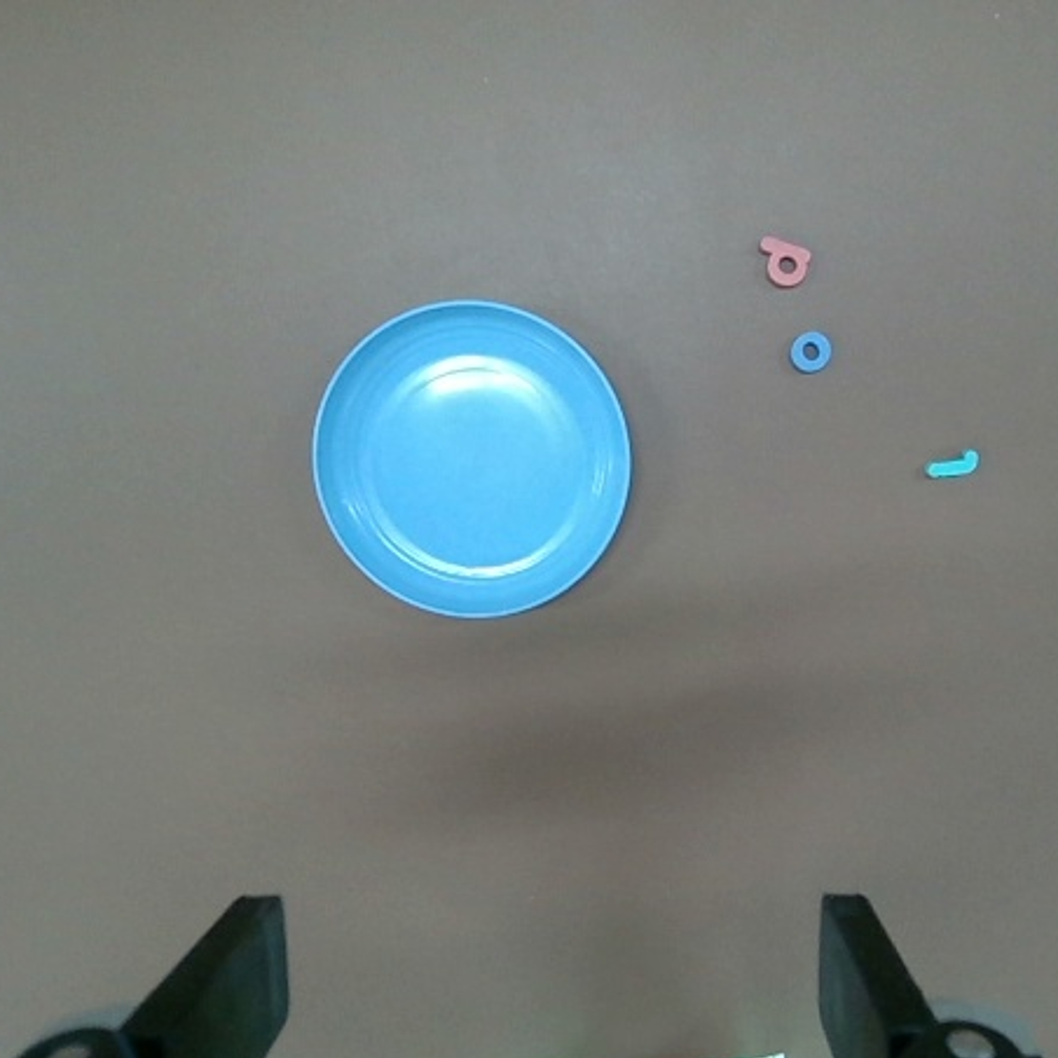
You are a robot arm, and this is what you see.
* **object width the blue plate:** 19.6 cm
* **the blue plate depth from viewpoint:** 58.1 cm
